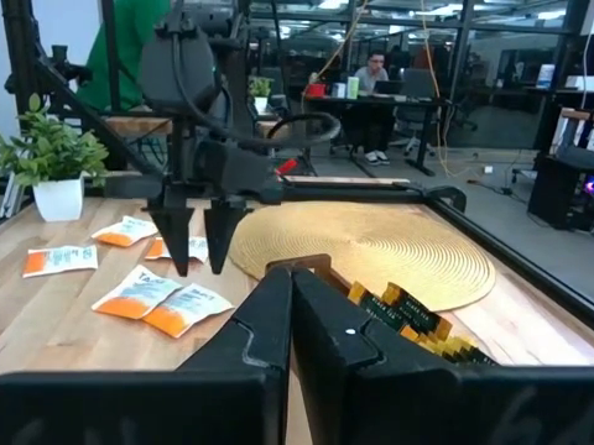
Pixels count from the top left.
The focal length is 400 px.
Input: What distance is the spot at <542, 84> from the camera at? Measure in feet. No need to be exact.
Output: 13 feet
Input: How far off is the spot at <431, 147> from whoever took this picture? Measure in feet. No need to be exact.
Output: 15 feet
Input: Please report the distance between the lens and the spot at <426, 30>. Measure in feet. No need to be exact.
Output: 13 feet
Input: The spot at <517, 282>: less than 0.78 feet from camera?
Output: no
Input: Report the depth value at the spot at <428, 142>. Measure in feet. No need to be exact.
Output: 15 feet
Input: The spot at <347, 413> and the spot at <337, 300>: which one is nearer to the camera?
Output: the spot at <347, 413>
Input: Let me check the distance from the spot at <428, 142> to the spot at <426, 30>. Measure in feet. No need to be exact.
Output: 4 feet
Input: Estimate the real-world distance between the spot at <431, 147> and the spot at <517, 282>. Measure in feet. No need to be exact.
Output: 14 feet
